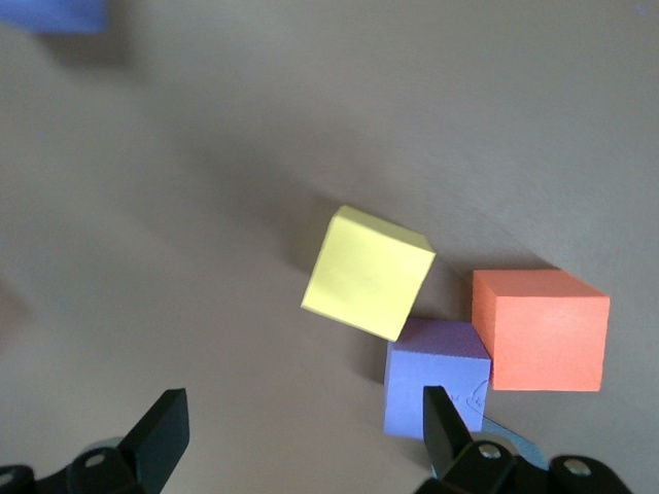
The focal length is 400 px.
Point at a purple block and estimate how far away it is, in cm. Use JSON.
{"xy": [436, 352], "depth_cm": 24.4}
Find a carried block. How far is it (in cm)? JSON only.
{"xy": [83, 18], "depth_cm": 26.9}
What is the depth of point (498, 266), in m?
0.28
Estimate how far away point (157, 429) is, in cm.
12.2
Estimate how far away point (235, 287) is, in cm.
30.9
